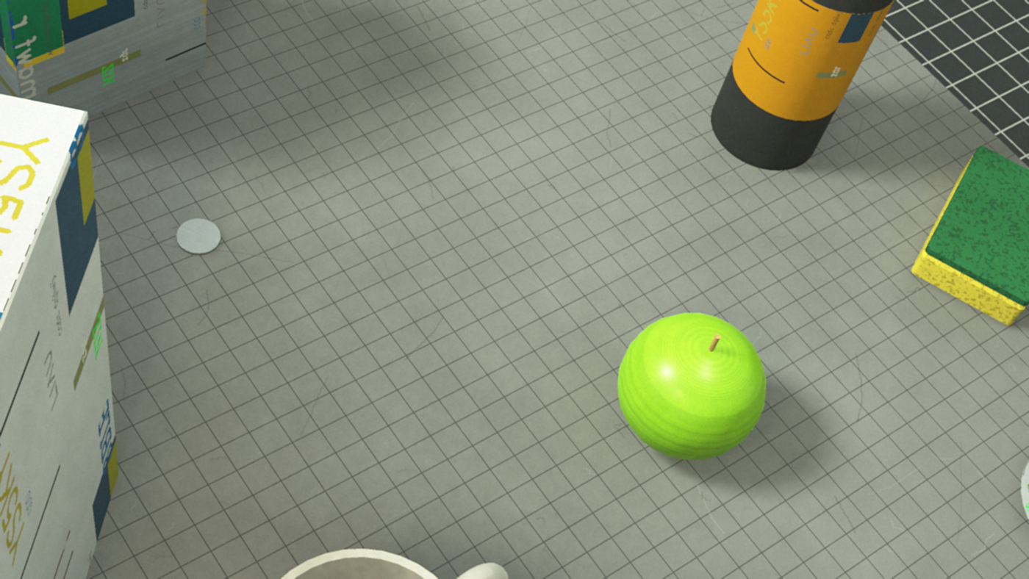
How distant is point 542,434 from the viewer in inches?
25.53

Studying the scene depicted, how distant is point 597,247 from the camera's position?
0.72 meters

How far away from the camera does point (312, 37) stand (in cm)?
76.6

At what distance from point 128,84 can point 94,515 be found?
24.0 cm

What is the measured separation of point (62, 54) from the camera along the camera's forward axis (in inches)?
26.03

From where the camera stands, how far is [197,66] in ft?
2.41

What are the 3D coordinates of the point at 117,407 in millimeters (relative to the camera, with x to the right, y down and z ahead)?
(-170, 51, 618)

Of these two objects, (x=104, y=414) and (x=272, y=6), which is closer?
(x=104, y=414)

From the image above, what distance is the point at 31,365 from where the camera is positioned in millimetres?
415

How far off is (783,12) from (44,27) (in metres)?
0.34

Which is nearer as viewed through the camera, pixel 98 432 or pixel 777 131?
pixel 98 432

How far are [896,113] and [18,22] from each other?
1.540 feet

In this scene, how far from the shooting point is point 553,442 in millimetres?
647

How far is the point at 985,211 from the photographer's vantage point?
74.6 centimetres

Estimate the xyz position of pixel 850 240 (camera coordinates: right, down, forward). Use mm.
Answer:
(175, -25, 750)

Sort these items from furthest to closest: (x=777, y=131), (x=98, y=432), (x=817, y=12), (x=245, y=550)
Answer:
(x=777, y=131) > (x=817, y=12) > (x=245, y=550) > (x=98, y=432)

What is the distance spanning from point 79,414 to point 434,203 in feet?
0.85
